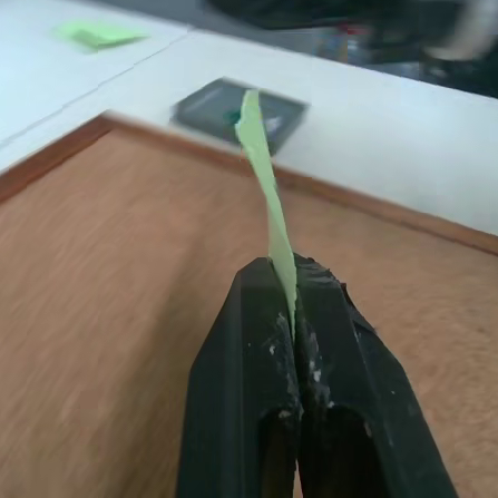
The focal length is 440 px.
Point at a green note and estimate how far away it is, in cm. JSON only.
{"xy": [96, 35], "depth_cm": 51.2}
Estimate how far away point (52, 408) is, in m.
0.143
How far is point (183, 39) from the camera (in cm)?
55.0
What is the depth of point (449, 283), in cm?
22.3
